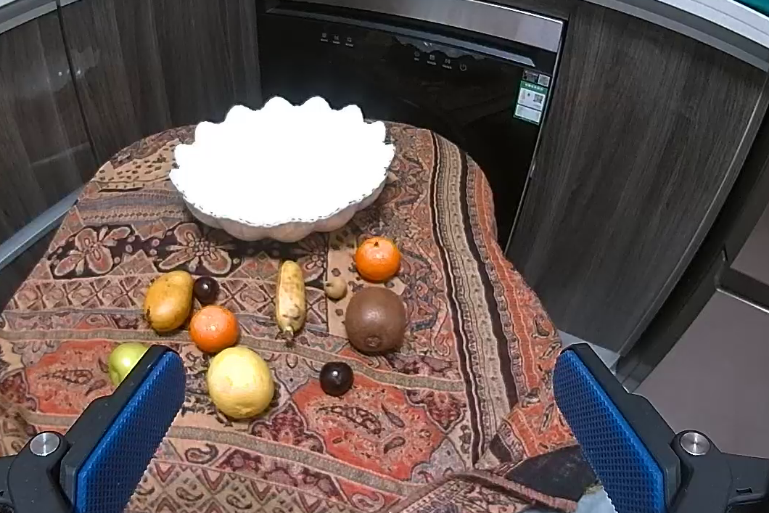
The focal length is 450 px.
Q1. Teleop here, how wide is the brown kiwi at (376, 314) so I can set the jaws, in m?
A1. 0.055 m

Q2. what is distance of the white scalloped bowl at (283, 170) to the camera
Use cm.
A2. 61.7 cm

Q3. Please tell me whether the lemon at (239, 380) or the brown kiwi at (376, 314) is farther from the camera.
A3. the brown kiwi

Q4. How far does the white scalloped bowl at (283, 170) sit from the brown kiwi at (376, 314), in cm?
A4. 30.3 cm

